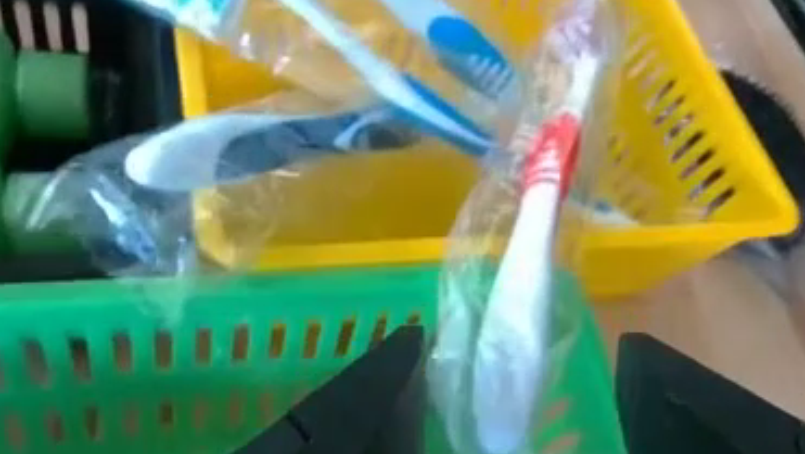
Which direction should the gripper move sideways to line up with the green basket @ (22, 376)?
left

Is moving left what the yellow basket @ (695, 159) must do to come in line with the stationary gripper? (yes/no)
Yes

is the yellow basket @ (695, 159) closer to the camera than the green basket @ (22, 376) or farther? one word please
farther

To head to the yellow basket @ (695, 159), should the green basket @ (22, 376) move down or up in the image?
up

